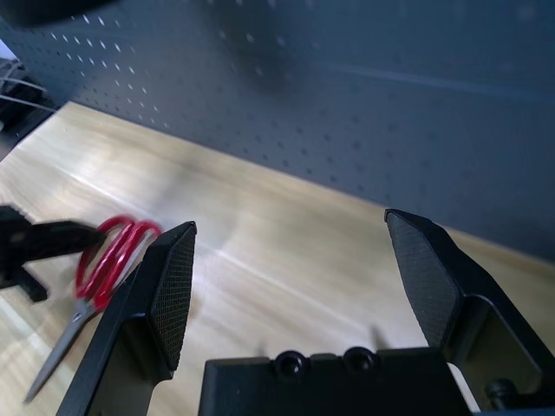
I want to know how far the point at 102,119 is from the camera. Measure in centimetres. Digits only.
46.7
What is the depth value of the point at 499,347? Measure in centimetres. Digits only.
7.3
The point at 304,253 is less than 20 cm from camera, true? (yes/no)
no
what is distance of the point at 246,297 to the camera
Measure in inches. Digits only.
10.4
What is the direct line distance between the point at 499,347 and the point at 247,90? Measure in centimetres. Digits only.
23.4
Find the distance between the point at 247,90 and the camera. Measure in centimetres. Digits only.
26.2
